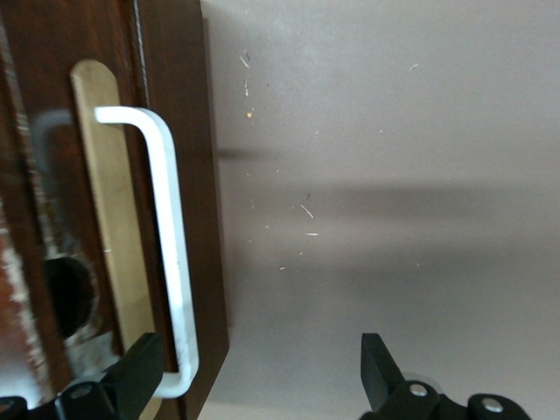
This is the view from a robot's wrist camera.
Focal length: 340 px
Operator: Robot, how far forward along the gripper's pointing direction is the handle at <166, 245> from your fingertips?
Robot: 1.7 centimeters.
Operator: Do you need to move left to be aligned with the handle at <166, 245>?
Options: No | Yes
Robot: Yes
